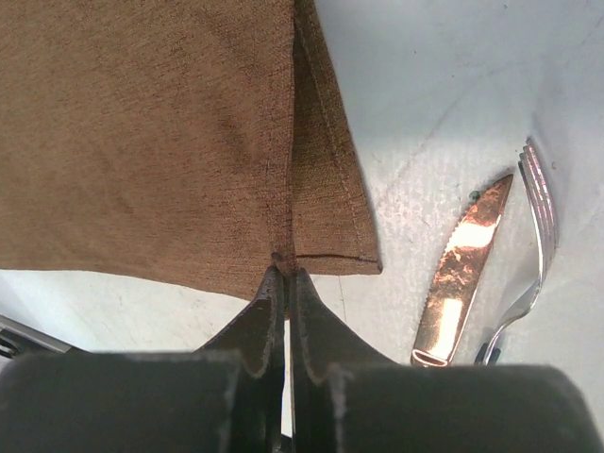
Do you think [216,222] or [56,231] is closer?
[216,222]

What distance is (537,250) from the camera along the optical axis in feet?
0.51

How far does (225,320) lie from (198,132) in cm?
14.7

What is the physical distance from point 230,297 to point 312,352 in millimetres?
200

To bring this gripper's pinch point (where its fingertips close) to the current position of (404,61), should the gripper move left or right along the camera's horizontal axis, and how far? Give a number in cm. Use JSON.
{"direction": "right", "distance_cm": 4.0}

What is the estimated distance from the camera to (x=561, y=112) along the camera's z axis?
128mm

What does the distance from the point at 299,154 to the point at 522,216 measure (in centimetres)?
8.9

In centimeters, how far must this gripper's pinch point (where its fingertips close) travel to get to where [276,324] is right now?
5.6

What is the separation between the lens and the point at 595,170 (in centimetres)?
13.3

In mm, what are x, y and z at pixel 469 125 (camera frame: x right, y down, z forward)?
(58, -35, 143)

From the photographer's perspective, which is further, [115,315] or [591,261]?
[115,315]

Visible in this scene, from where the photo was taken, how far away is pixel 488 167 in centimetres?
14.8

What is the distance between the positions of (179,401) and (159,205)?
0.704ft

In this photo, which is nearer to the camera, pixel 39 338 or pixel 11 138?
pixel 11 138

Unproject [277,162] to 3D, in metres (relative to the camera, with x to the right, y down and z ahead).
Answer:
(-0.010, -0.026, 0.170)

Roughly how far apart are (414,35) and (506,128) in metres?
0.04

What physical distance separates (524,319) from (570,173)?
70 millimetres

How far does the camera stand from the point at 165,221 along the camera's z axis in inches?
9.28

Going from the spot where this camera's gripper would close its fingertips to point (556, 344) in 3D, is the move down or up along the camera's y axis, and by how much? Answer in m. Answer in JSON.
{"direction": "down", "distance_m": 0.034}

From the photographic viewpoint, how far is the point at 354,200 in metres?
0.18

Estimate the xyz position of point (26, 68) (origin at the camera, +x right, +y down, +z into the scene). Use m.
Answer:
(-0.149, -0.086, 0.215)

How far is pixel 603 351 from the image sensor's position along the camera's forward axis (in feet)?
0.55

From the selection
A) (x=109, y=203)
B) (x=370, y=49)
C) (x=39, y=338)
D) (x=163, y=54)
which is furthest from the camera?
(x=39, y=338)

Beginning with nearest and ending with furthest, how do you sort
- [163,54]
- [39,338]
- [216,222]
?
[163,54]
[216,222]
[39,338]

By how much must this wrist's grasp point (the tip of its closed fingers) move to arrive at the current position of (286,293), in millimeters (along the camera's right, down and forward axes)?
(1, 3, -30)

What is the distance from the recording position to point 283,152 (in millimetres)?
165

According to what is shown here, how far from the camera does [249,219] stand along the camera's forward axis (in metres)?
0.20
